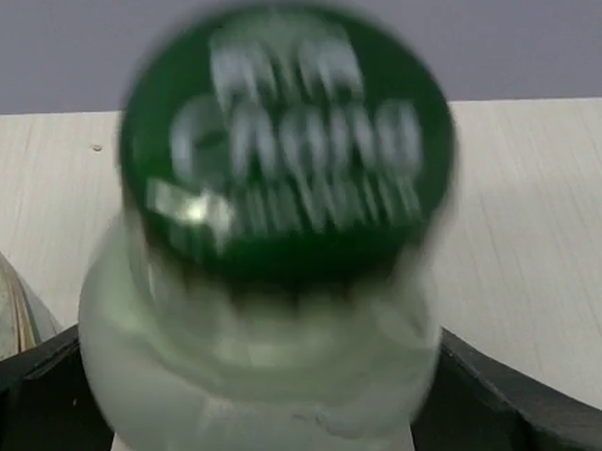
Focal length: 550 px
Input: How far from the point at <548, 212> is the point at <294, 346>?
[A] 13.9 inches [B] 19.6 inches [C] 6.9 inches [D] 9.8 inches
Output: C
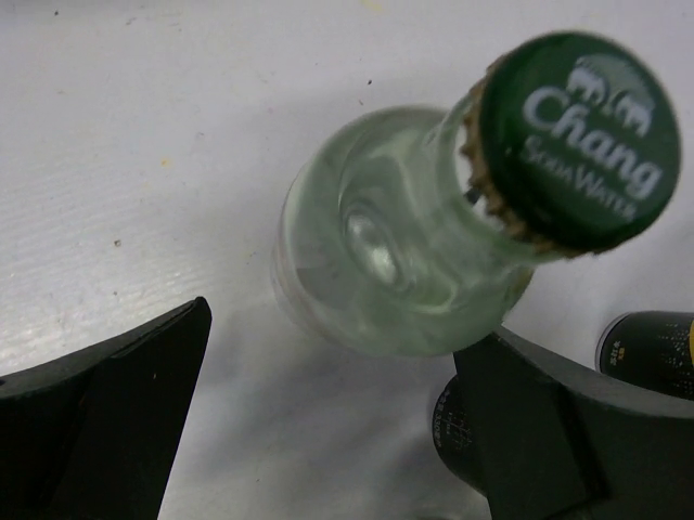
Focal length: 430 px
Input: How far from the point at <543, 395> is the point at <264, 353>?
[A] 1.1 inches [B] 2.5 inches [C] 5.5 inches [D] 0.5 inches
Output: C
